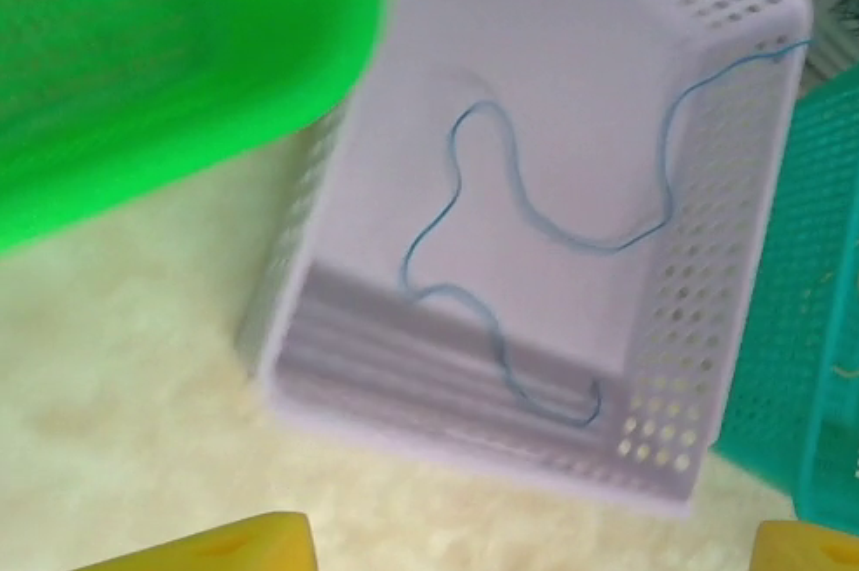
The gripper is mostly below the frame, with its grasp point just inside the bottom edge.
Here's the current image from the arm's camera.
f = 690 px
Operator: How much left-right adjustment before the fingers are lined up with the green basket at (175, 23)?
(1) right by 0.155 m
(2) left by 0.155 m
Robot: (2) left by 0.155 m
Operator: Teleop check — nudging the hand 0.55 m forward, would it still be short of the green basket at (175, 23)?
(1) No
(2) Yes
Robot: (1) No
